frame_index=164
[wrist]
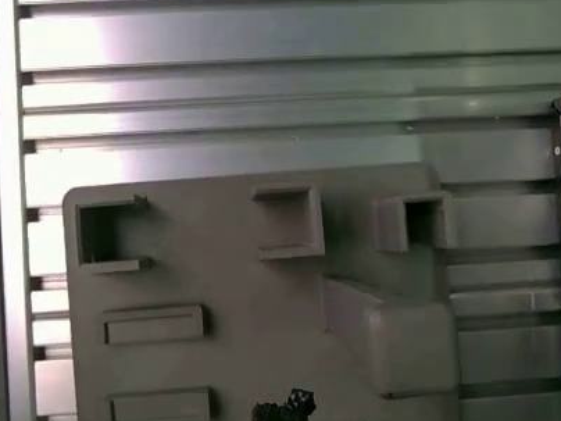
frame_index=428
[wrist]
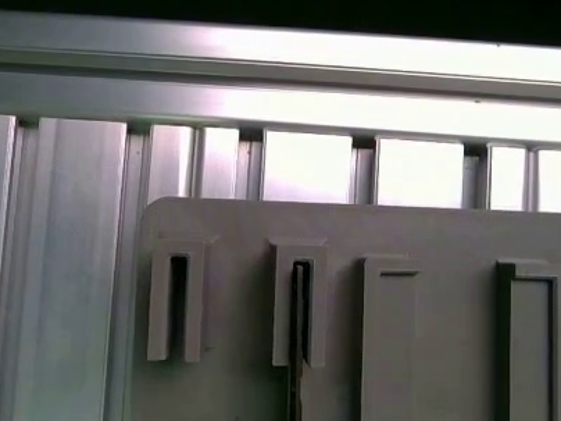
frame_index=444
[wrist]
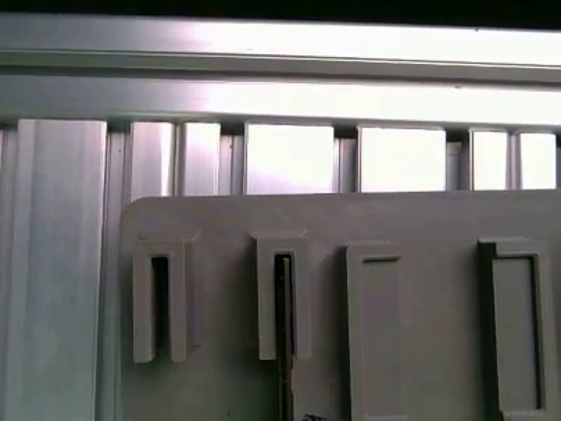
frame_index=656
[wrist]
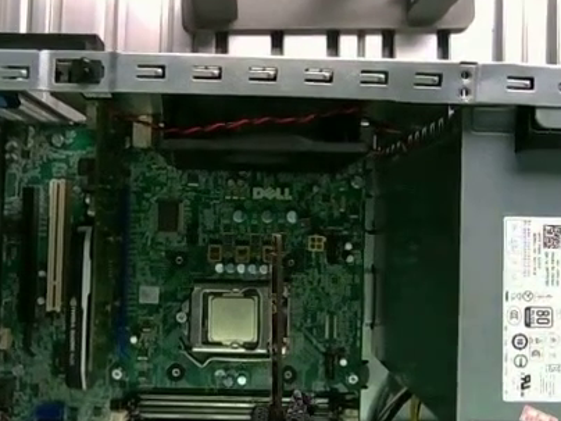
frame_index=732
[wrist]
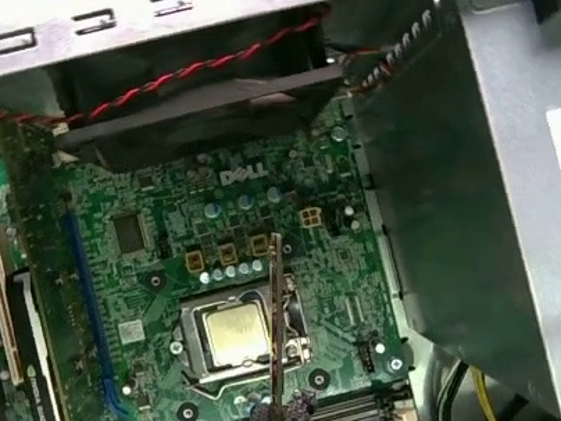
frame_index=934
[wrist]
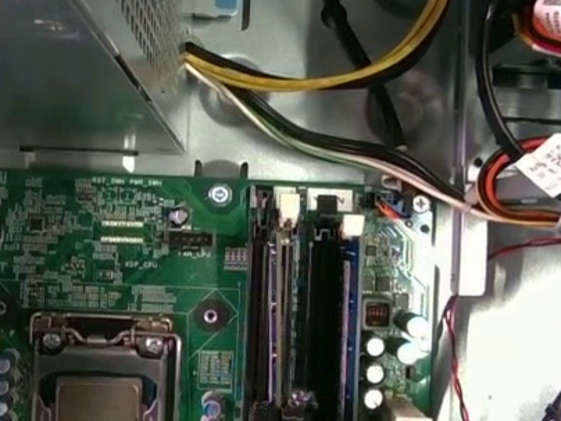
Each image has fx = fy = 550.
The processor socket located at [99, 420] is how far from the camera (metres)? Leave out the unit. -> 0.186
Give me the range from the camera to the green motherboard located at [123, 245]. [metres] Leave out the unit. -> 0.194
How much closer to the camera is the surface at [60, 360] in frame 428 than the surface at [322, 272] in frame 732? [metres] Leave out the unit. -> 0.130
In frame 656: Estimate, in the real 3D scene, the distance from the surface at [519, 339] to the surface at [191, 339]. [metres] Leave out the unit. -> 0.205
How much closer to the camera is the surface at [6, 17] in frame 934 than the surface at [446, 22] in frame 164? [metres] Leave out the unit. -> 0.271
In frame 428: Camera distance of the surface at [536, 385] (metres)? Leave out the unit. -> 0.178
